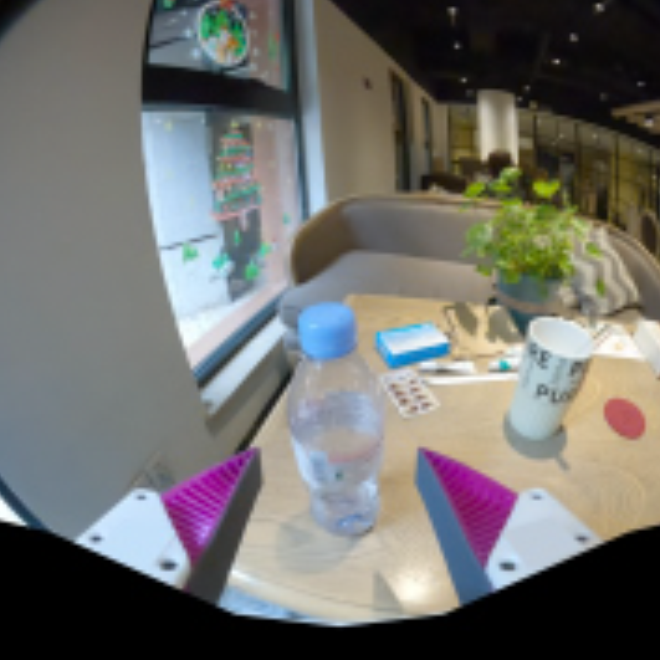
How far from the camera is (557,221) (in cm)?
44.7

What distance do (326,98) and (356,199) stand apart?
71.9 cm

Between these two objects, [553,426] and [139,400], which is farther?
[139,400]

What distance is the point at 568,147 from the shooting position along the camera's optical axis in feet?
13.43

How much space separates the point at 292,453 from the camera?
1.183ft

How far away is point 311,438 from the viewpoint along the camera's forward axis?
189 mm

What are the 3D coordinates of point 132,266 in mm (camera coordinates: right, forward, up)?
(-464, 650, 147)

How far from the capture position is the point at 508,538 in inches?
2.68

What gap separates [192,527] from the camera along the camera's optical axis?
0.08 metres

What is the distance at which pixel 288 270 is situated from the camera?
4.348 feet

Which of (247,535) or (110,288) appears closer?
(247,535)

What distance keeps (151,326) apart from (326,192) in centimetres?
138.3

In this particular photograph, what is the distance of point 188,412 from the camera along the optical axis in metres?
0.89

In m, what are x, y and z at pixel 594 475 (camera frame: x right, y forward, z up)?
(0.312, 0.254, -0.174)

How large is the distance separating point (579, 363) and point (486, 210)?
1.32 m

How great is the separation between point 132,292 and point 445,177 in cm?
396.0

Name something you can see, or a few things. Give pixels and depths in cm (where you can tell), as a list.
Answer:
- clear plastic water bottle [337, 419]
- potted green plant [527, 244]: 47.4 cm
- red coaster [624, 415]
- wooden table [632, 456]
- poster [236, 180]: 124.1 cm
- paper cup [550, 382]: 28.6 cm

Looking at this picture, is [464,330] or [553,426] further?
[464,330]
